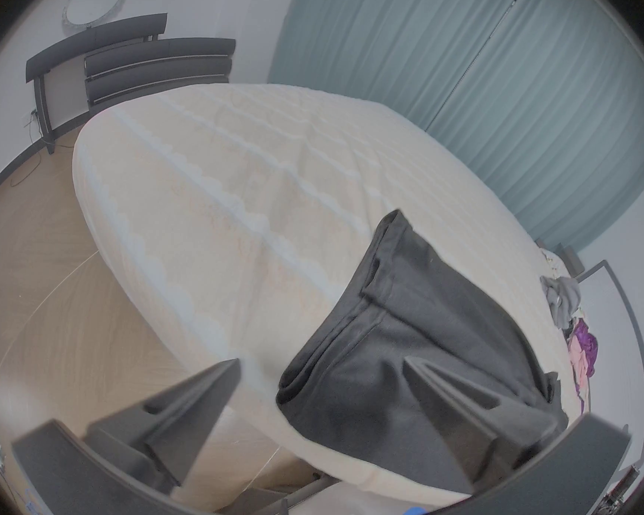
What distance separates point <455, 359> from the camera in meters? Digits only.
0.146

For this image, determine the depth of point <239, 305>. Measure in meters. Digits only.
0.108

Camera distance of point <223, 235> in meters? Digits only.
0.127

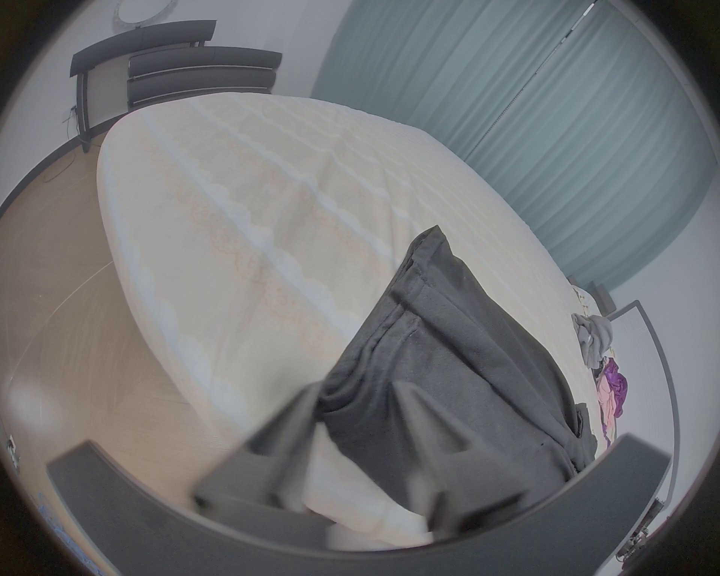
What distance separates point <407, 295> from the camera in meters? Digits only.
0.151

For this image, determine the depth of point <433, 341>. Measure in meters. Digits only.
0.146

Camera distance of point <374, 285> in meters? Digits only.
0.142

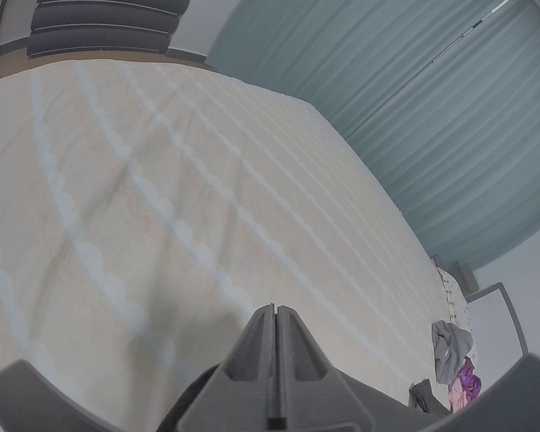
What distance separates point <308, 127> from the camera in meters? Digits only.
0.650

For this image, determine the depth of point <361, 232>. Measure in meters. Digits only.
0.411

Camera distance of point <412, 104> in meters? Digits only.
0.943

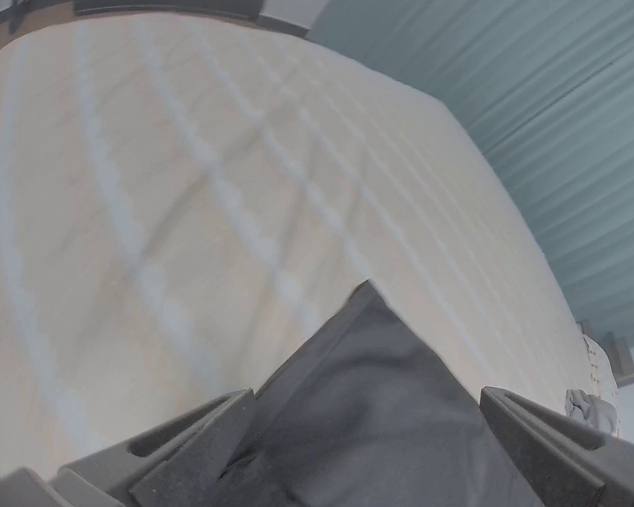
What distance separates point <359, 322> from the camera in meters? Digits only.
0.189

For this image, determine the depth of point <235, 277>. Measure in meters. Digits only.
0.166

Camera distance of point <232, 413> in meters? Digits only.
0.080

